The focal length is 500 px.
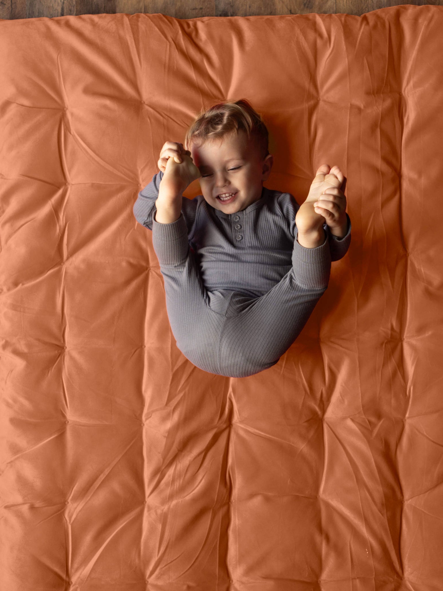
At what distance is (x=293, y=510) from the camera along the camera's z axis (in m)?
1.15

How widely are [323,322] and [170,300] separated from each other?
1.22 ft

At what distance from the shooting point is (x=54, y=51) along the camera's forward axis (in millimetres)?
1289

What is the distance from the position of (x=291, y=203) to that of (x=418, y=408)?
0.58m

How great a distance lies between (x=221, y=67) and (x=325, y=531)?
1151 millimetres

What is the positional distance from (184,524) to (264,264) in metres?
0.64

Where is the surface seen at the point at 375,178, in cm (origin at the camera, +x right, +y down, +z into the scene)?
(37, -28, 122)

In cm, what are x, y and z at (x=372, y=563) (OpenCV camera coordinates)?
(35, 63, 112)

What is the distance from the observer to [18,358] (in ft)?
4.02

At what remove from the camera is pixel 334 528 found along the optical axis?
115cm

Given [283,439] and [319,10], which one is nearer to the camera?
[283,439]

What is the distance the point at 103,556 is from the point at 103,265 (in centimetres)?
69

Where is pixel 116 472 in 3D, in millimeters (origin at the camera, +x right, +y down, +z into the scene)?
(-249, 421, 1181)

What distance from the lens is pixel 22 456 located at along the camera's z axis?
120 centimetres

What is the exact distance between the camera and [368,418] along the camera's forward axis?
1166mm

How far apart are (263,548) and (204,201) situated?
826 millimetres

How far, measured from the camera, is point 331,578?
1.13 metres

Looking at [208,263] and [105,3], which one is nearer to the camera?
[208,263]

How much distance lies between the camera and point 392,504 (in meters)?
1.14

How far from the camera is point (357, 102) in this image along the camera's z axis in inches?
48.5

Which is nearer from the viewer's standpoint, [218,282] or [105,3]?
[218,282]
